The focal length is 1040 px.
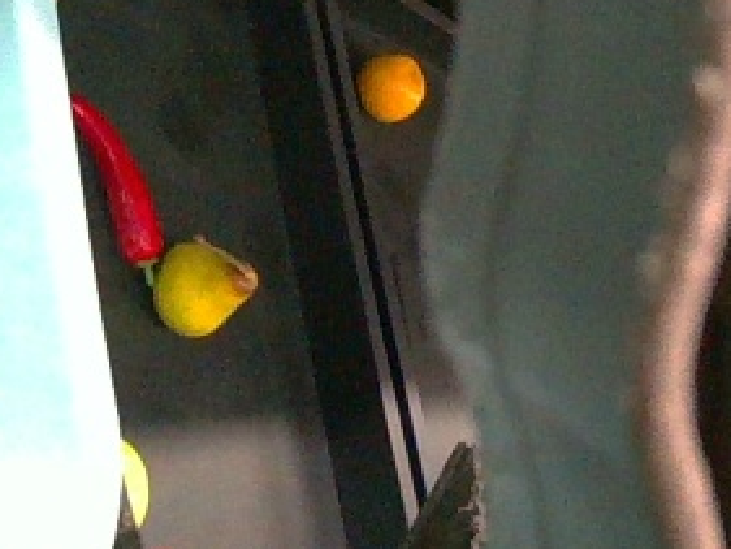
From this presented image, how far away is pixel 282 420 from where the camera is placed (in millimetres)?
904

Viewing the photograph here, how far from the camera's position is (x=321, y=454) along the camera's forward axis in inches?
37.18

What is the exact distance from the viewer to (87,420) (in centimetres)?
24.5

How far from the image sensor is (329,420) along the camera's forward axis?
0.962 meters

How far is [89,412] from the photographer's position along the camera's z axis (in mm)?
245

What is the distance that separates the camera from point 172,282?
0.777 metres

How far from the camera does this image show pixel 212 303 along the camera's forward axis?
0.777m
